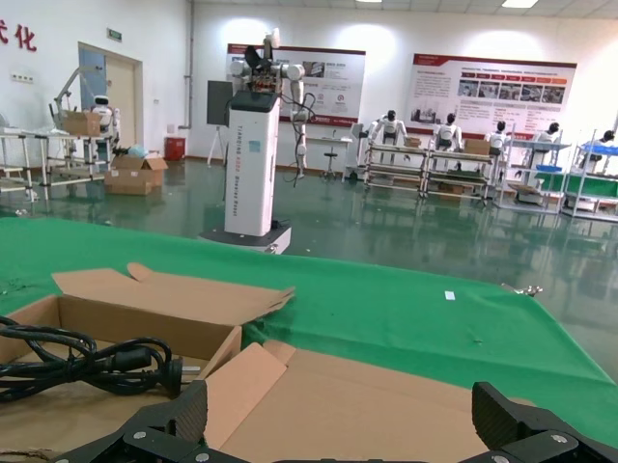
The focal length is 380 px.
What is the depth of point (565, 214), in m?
5.441
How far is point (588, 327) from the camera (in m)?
2.349
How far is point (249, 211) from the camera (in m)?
2.608
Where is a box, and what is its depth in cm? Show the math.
Location: (131, 176)
Endpoints: (105, 174), (162, 176)
Apparent size = sqrt((162 - 105)**2 + (176 - 174)**2) = 57 px
Physical size ~ 70.8 cm
Distance from the camera = focal length * physical size / apparent size = 380 * 70.8 / 57 = 472.0 cm
